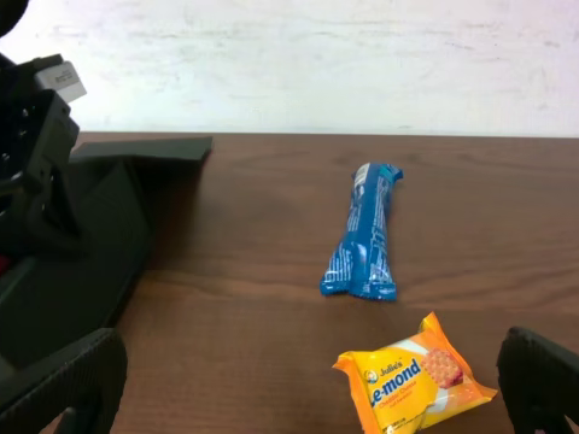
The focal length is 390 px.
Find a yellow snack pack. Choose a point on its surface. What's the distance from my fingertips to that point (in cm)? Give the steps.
Where the fingertips would meet: pixel (305, 359), depth ~ 9.5 cm
Yellow snack pack: pixel (415, 386), depth ~ 23.1 cm
Ahead = object depth - fingertip depth = 23.1 - 9.5 = 13.6 cm
Right of the fingertips ~ 6.5 cm
Down from the fingertips ~ 6.7 cm
Distance = sqrt(ahead**2 + right**2 + down**2) = sqrt(13.6**2 + 6.5**2 + 6.7**2) = 16.5 cm
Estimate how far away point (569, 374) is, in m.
0.070
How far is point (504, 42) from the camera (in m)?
0.525
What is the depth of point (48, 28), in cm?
56.5
